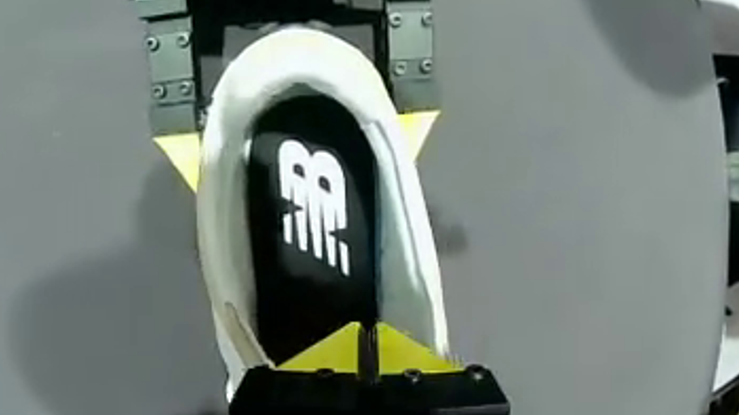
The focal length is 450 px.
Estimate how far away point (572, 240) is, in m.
0.269
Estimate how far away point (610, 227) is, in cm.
27.6
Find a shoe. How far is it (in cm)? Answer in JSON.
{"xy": [316, 244], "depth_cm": 19.1}
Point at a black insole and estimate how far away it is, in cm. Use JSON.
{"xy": [312, 166], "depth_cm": 18.9}
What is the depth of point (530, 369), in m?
0.261
